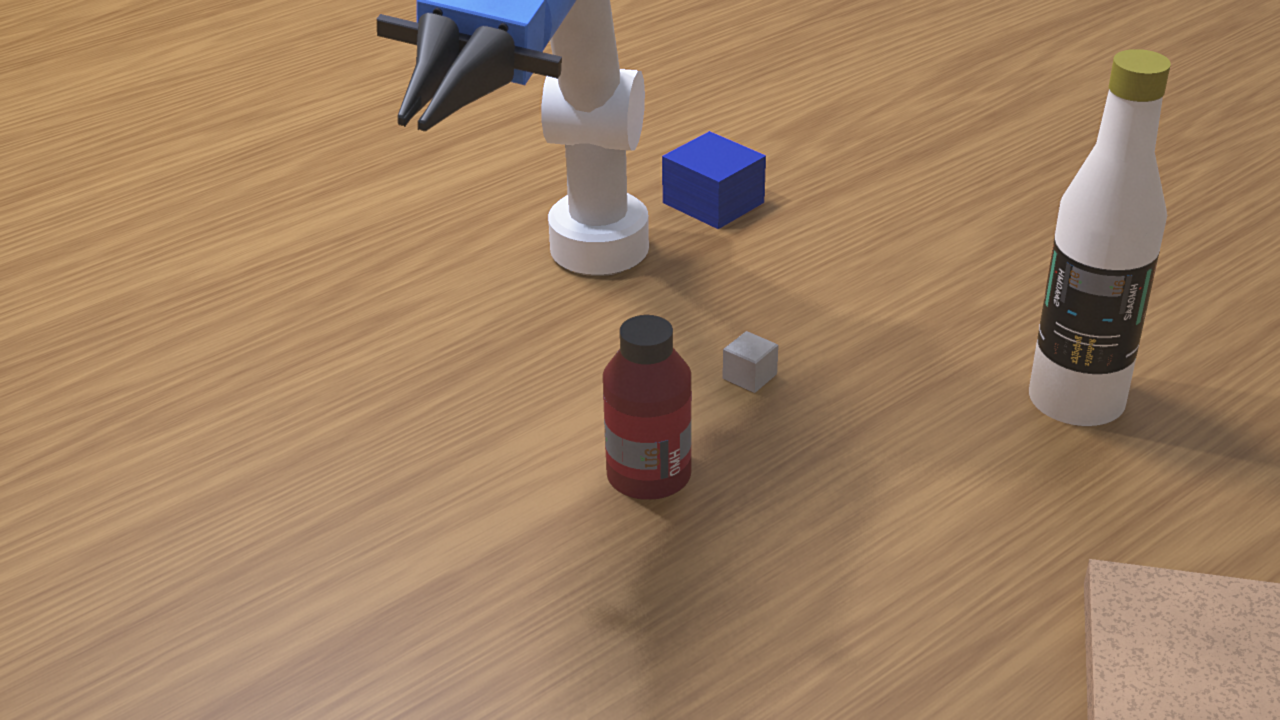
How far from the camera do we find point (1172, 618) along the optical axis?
2.578 ft

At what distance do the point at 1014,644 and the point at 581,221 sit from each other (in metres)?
0.44

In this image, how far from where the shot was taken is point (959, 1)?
1462 mm

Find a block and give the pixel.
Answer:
(750, 361)

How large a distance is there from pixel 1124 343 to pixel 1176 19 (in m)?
0.63

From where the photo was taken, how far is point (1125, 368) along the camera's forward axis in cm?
92.5

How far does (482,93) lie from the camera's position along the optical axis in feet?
2.41

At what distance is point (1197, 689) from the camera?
2.453 feet

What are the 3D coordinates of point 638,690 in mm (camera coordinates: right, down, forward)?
(-1, 169, 780)

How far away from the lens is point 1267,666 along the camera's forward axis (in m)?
0.76

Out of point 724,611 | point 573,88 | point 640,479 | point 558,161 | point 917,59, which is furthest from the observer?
point 917,59

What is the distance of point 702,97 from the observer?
131.0 cm

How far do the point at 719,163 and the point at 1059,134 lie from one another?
12.08 inches

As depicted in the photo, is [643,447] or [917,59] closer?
[643,447]

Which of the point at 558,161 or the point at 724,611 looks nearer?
the point at 724,611

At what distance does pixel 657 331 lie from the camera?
854 millimetres

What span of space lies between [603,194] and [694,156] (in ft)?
0.36

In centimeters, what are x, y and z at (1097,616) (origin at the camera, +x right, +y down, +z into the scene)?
(23.6, 13.2, 78.8)
